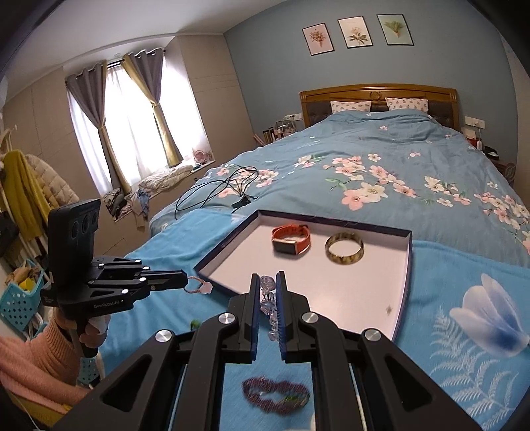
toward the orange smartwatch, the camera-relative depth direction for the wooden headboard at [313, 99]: closer
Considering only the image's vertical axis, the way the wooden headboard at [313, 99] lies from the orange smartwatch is up.
